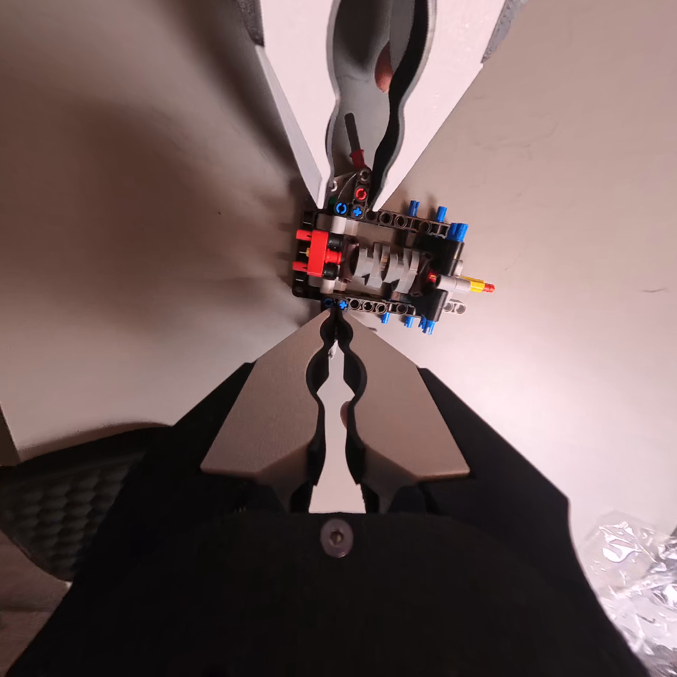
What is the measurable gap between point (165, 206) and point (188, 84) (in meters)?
0.060

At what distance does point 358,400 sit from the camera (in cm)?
8.7

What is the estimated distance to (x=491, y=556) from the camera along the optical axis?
0.155 feet

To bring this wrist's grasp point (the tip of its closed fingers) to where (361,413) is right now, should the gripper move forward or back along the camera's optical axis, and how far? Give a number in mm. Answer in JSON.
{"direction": "back", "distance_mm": 75}

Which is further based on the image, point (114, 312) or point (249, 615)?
point (114, 312)

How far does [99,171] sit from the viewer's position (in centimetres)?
15.5

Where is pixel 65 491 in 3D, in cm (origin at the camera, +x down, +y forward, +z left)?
(11.1, 20.6, 19.7)

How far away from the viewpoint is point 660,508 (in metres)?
0.256

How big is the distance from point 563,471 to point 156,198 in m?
0.356

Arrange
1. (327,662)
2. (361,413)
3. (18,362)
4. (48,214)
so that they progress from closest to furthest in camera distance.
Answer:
(327,662) < (361,413) < (48,214) < (18,362)

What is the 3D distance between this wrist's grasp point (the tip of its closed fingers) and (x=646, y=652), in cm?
47.7

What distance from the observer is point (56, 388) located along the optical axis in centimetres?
19.9

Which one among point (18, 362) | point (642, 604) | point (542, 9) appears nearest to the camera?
point (542, 9)

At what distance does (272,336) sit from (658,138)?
0.805ft

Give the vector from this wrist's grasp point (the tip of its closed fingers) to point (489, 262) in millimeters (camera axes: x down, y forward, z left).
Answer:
(-33, 23, -93)

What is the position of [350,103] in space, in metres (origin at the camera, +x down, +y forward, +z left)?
(-0.121, 0.146, -0.006)

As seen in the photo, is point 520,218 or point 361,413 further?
point 520,218

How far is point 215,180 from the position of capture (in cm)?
15.7

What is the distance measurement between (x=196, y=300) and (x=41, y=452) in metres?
0.182

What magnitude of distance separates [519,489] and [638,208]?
0.204 metres

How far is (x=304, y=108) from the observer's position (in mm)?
96

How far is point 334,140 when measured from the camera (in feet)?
0.501

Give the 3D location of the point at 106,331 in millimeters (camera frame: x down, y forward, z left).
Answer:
(-5, 186, 152)

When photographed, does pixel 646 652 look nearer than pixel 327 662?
No

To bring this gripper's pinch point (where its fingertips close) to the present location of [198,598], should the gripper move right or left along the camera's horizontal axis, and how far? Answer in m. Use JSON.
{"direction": "left", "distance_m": 0.021}

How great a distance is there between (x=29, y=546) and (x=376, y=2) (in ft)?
1.394

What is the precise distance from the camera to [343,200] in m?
0.142
